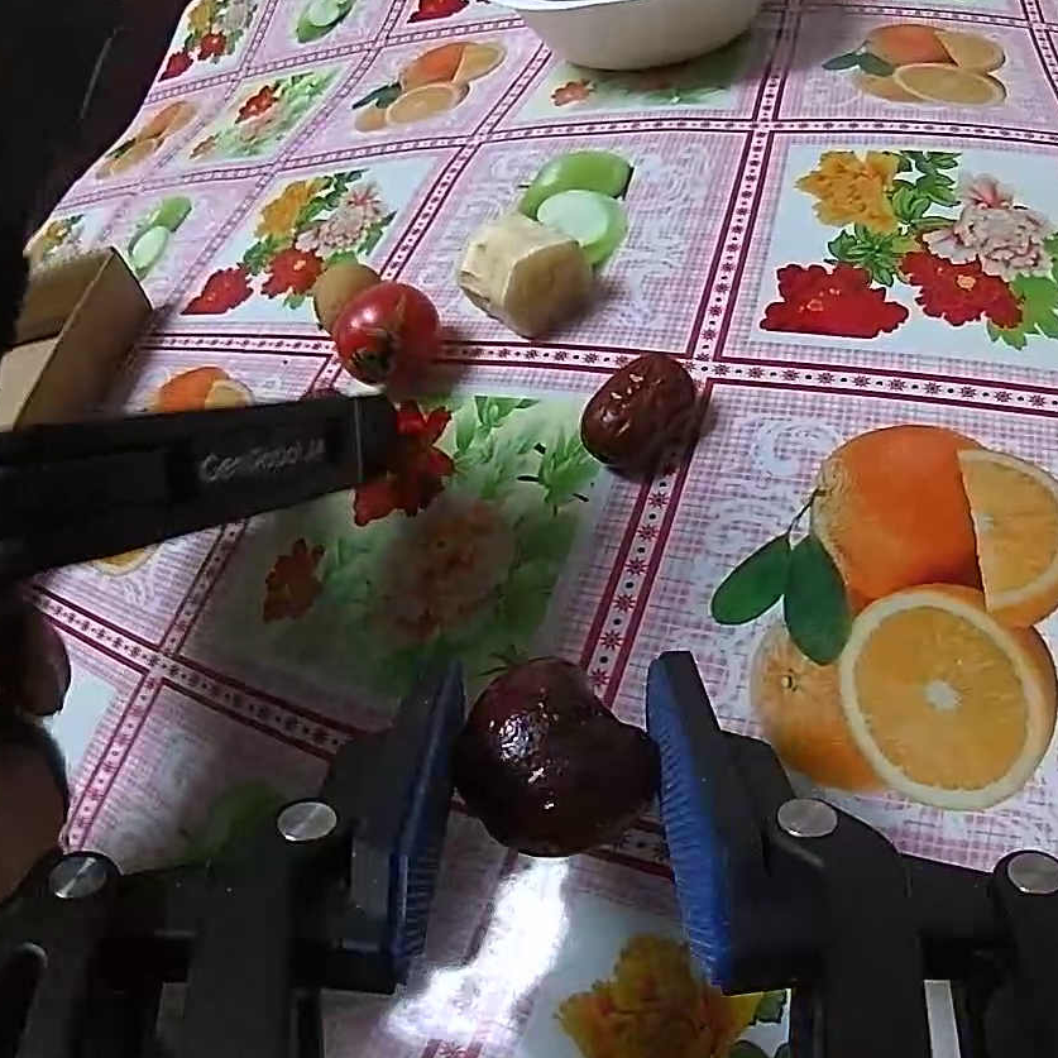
Along the camera's viewing axis, the brown date at <644, 410> is 18 centimeters out.
Side to side, the width of the brown date at <644, 410> is about 3 centimeters.
From the red tomato at <384, 336> to the brown date at <644, 410> it is 8 centimeters.
The picture puts the red tomato at a depth of 21 centimeters.
